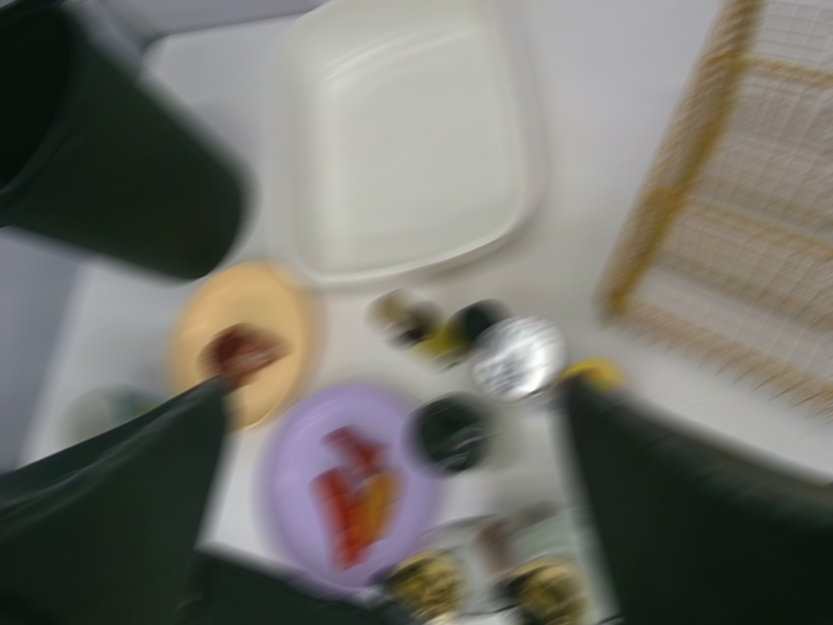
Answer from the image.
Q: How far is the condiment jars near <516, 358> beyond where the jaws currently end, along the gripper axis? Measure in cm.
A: 14.8 centimeters
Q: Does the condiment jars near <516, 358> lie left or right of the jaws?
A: Right
